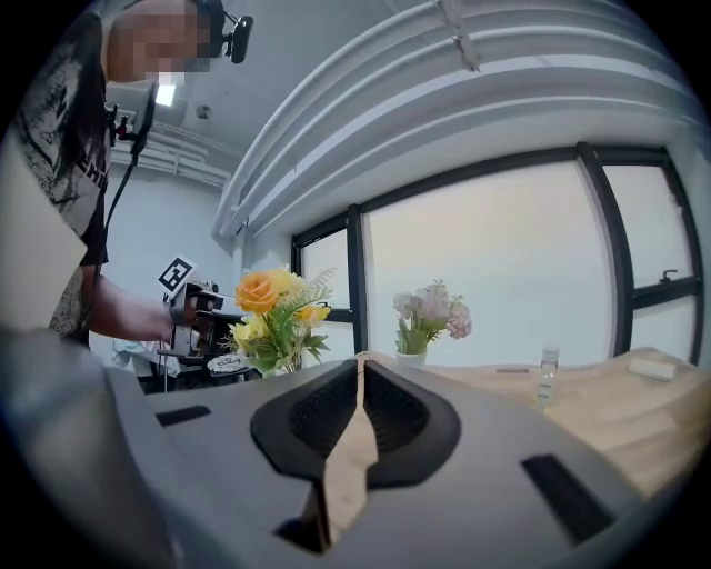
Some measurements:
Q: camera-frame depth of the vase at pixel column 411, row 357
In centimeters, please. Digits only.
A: 24.4
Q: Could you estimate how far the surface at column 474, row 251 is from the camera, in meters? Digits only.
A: 0.759
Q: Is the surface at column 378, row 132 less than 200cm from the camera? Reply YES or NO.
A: YES.
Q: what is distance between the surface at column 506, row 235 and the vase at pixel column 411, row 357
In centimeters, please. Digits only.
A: 85.0
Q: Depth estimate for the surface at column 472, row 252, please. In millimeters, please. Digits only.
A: 767
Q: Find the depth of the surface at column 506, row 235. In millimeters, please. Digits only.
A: 658
